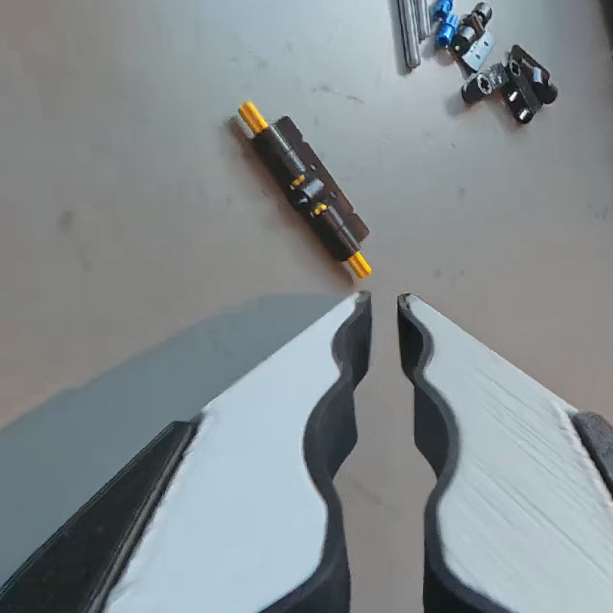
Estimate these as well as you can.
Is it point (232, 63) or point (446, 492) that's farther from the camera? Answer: Point (232, 63)
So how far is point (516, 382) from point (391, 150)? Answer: Approximately 0.117 metres
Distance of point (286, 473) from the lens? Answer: Approximately 0.084 metres
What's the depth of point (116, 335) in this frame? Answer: Approximately 0.141 metres
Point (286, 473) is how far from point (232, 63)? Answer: Approximately 0.124 metres
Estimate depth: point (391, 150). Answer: Approximately 0.198 metres
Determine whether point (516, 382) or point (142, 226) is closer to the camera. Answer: Point (516, 382)
